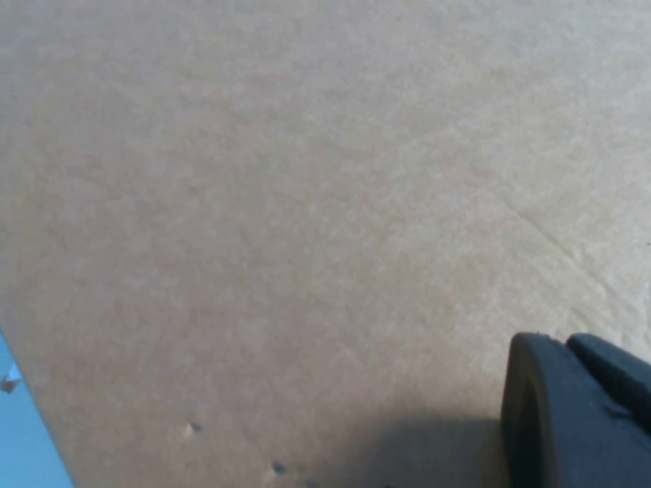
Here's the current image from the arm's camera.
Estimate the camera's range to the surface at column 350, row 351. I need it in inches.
4.9

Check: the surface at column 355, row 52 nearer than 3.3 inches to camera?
nope

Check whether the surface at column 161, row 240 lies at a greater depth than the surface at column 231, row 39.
nope

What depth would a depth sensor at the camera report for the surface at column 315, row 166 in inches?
6.1

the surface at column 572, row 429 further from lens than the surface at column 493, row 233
nope

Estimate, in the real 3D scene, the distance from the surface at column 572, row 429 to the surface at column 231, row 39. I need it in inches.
5.8

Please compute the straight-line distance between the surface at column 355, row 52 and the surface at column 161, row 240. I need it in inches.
3.4

